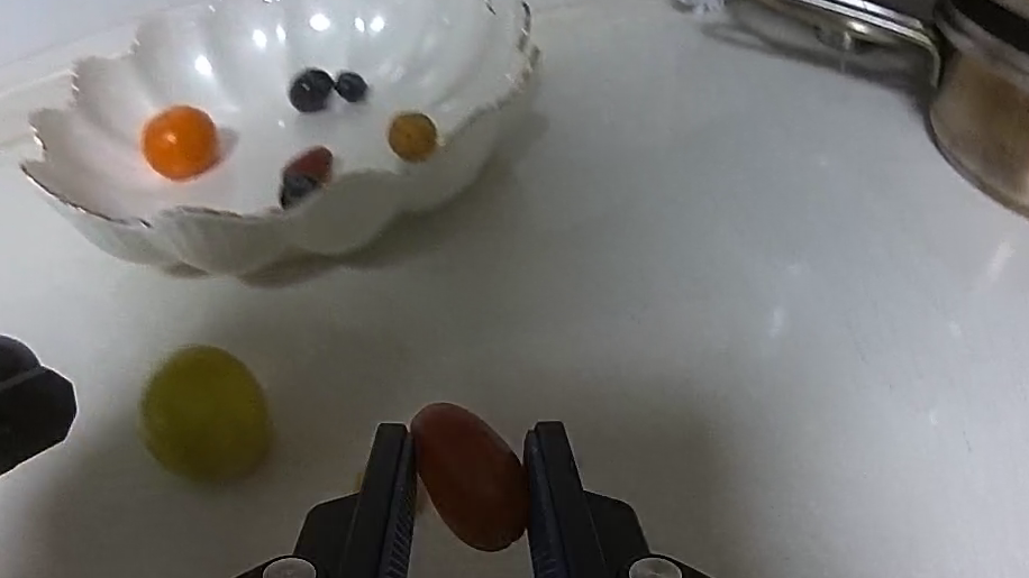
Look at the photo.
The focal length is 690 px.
> Teleop here, how wide is the small reddish-brown fruit seen at <473, 479> so I can set the jaws, in millimetres?
17 millimeters.
> Tell me which of the small reddish-brown fruit seen at <473, 479> and the yellow-green round fruit seen at <203, 412> sits nearer to the lens.
1: the yellow-green round fruit
2: the small reddish-brown fruit
2: the small reddish-brown fruit
> Range to the white scalloped bowl?
1: 514 millimeters
2: 131 millimeters
3: 66 millimeters
4: 259 millimeters
4: 259 millimeters
